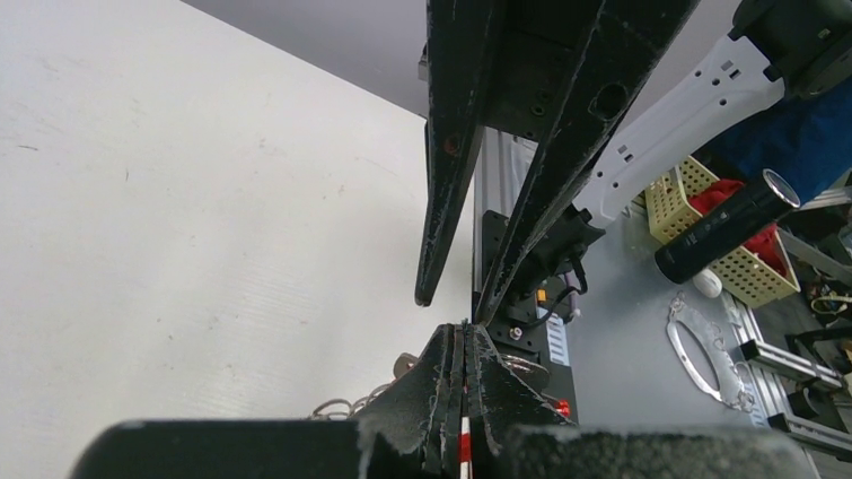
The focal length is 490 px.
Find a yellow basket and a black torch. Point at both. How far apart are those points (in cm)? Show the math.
Yellow basket: pixel (754, 282), depth ~ 87.4 cm
Black torch: pixel (764, 200), depth ~ 68.6 cm
Gap in the image plane ~ 15.2 cm
Depth gap = 87.4 - 68.6 = 18.8 cm
Distance = sqrt(gap in the image plane**2 + depth gap**2) = sqrt(15.2**2 + 18.8**2) = 24.2 cm
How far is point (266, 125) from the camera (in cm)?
54.2
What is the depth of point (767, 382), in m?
0.796
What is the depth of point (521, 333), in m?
0.557
